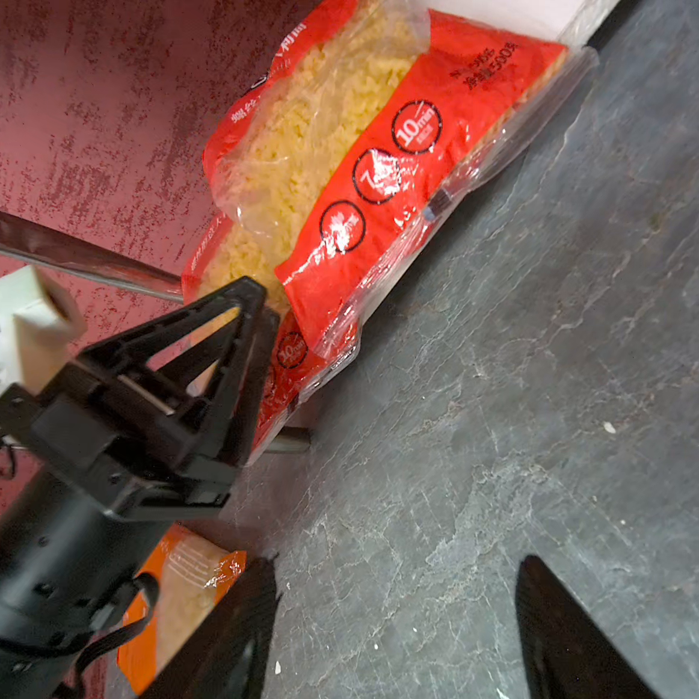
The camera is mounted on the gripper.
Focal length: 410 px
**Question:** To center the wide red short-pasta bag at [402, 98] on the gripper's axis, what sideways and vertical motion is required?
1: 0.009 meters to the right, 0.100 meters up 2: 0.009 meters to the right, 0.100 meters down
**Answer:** 1

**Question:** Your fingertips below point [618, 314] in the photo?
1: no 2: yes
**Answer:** 2

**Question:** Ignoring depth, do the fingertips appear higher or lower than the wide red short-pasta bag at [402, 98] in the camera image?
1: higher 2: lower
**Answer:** 2

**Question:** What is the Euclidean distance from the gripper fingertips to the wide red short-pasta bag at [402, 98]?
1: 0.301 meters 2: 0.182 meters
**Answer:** 2

